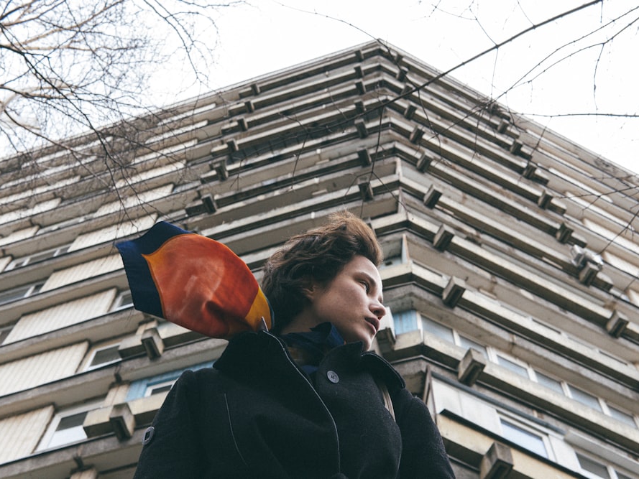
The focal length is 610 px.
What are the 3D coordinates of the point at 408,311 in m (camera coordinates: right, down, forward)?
(1.22, 0.98, 8.41)

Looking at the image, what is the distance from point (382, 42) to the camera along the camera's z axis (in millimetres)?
6125

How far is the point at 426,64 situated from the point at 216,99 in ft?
30.1

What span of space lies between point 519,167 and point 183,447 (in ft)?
56.9

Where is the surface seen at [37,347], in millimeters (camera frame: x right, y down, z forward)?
(-5499, 2112, 11799)

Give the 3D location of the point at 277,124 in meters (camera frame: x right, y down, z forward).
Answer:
(-1.36, -3.76, 19.97)

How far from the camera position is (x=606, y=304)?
1203 centimetres

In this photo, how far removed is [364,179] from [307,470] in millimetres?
10768

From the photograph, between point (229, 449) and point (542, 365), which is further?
point (542, 365)

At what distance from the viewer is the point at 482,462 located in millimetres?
5846

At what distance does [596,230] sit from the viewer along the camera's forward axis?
58.7ft

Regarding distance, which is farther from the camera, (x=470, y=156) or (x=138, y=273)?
(x=470, y=156)

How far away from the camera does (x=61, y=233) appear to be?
17506mm

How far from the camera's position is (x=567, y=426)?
735 centimetres

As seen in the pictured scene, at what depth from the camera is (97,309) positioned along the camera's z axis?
12.9 m

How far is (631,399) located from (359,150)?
24.8 ft

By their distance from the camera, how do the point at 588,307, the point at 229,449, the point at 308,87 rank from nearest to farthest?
1. the point at 229,449
2. the point at 588,307
3. the point at 308,87

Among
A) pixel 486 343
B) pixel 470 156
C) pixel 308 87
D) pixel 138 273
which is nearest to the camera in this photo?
pixel 138 273

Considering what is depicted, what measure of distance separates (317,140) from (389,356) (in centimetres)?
1012

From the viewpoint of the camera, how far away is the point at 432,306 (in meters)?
8.38

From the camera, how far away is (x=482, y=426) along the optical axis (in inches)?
253

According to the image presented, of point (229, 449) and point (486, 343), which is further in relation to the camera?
point (486, 343)

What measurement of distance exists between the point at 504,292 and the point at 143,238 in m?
8.38
